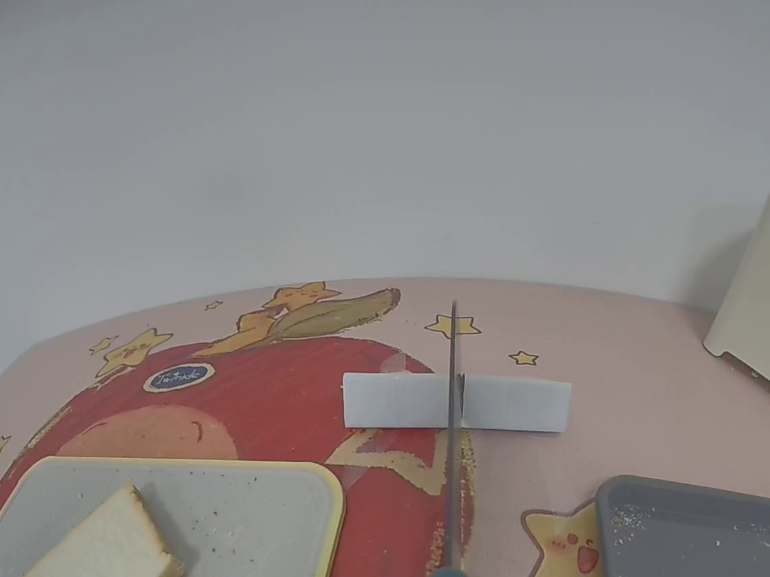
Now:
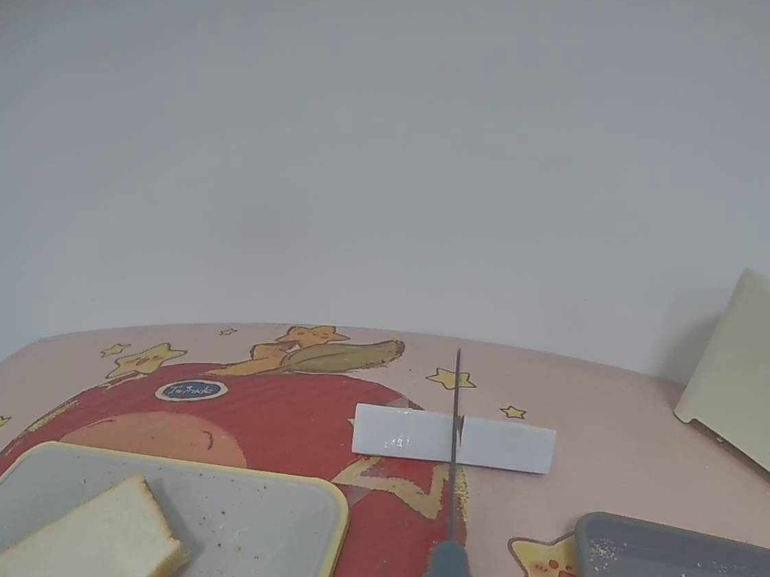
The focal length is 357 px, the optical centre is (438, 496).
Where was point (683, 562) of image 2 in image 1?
[718, 527]
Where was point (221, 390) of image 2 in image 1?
[209, 372]
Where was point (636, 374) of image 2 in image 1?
[660, 302]
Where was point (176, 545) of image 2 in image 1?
[168, 559]
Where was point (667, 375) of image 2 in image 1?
[695, 302]
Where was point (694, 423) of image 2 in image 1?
[726, 356]
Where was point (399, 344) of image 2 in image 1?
[394, 293]
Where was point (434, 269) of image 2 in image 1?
[423, 205]
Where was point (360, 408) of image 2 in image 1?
[349, 379]
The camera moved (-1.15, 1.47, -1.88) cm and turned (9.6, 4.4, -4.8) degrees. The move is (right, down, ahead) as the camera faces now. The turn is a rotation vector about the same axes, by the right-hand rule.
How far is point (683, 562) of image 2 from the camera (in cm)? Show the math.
Match in image 1: (718, 527)
Lens distortion: too large to triangulate
Depth by eye: about 16.5 cm
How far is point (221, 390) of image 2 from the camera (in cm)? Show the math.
Match in image 1: (209, 372)
Lens distortion: too large to triangulate
Depth by eye: about 24.9 cm
